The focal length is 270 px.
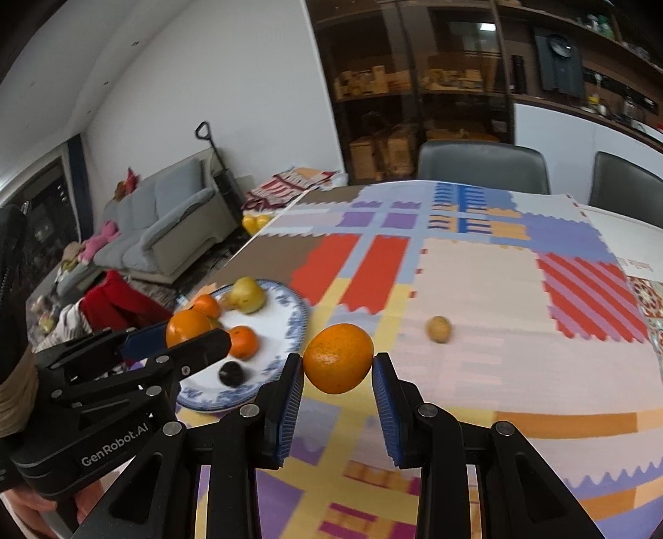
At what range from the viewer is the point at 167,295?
1.84 m

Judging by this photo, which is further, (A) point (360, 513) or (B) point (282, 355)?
(B) point (282, 355)

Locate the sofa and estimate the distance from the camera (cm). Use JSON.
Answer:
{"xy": [161, 225], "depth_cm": 151.6}

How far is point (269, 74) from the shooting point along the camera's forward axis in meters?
1.36

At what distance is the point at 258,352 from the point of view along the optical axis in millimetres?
292

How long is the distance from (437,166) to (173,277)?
72.74 inches

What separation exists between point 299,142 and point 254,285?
60.68 inches

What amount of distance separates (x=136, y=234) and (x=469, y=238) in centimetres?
305.1

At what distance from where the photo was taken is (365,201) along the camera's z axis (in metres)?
0.59

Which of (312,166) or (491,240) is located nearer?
(491,240)

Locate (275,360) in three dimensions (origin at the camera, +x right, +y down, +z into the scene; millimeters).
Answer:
(-61, 97, 269)

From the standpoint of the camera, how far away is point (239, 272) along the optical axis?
0.45 meters

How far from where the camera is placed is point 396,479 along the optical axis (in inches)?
6.13

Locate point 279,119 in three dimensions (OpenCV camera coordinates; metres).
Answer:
(-0.350, -1.007, 1.551)

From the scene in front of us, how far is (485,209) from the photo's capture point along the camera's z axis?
0.46 meters

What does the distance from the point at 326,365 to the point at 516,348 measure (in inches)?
9.06

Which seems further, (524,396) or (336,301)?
(336,301)

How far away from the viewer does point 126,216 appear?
2591mm
